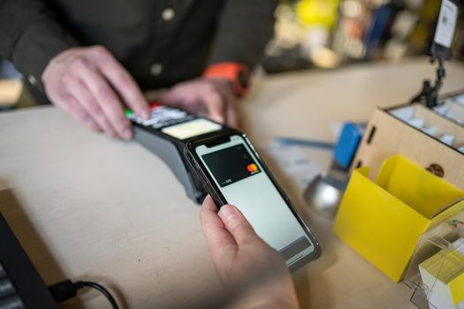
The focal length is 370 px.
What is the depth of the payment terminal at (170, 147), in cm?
56.4
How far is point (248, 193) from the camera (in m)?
0.45
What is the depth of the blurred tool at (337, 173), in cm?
56.5
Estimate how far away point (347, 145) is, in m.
0.60
